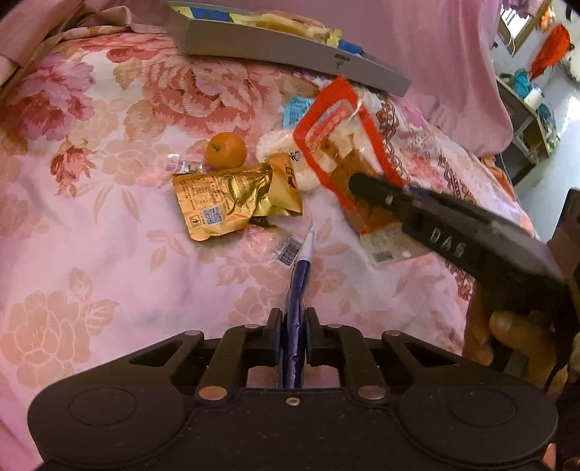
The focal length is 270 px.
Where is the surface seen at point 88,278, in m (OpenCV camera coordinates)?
(-0.124, 0.017, 0.130)

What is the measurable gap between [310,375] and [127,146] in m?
0.228

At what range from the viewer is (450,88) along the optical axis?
562 mm

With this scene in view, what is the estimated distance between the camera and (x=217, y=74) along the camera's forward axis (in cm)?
21.8

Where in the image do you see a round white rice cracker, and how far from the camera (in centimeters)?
(279, 149), 23.7 centimeters

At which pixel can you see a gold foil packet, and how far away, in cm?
(221, 199), 19.1 cm

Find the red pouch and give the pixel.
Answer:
(337, 138)

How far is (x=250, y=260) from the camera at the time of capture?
19.4 cm

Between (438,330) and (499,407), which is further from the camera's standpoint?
(438,330)

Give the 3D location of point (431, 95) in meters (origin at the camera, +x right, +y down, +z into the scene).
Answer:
(0.379, -0.424, 0.579)

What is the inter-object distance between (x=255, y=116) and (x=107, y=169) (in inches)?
6.21

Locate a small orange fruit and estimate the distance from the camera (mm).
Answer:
(227, 150), 209 mm

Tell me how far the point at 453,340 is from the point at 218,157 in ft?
0.918

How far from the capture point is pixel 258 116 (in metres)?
0.259

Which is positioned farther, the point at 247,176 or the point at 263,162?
the point at 263,162

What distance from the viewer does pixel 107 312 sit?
12.6cm

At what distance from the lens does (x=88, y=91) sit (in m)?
0.158

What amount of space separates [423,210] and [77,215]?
0.217m

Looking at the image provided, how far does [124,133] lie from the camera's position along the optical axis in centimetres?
18.7

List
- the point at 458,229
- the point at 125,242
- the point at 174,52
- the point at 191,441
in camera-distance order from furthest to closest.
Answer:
the point at 174,52
the point at 125,242
the point at 458,229
the point at 191,441

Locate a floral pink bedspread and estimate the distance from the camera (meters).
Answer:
(91, 236), 0.145 meters

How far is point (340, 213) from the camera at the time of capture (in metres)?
0.260

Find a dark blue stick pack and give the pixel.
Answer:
(299, 290)
